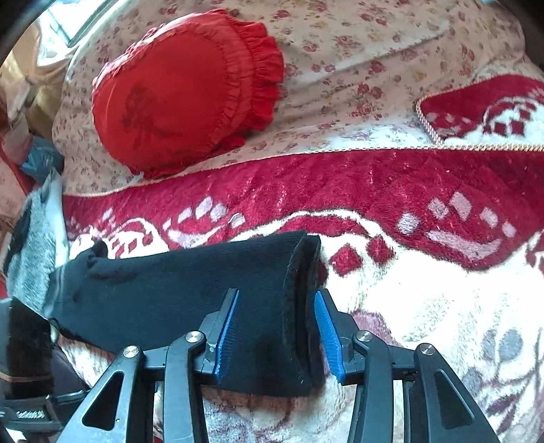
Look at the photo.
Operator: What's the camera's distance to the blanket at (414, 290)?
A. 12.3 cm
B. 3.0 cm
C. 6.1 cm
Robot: A
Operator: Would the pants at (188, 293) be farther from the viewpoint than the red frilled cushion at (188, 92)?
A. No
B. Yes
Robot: A
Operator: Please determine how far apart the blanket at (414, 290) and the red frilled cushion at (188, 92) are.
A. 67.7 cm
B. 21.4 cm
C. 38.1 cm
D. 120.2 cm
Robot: C
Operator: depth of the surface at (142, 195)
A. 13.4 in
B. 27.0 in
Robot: A
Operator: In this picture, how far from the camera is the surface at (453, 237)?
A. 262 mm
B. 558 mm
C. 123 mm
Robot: C
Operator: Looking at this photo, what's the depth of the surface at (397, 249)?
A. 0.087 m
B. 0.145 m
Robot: B
